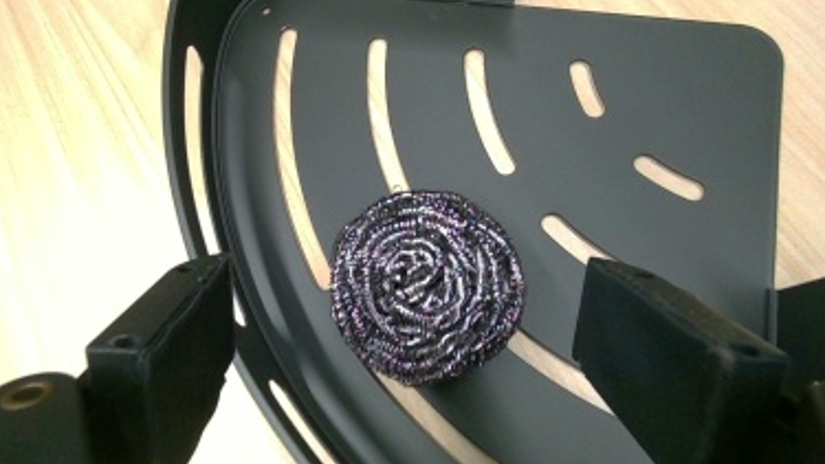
Operator: How wide do my fingers need to spread to hold the steel scourer?
Robot: 5.4cm
Operator: Tell me the distance from the viewpoint to the steel scourer.
Robot: 13.4cm
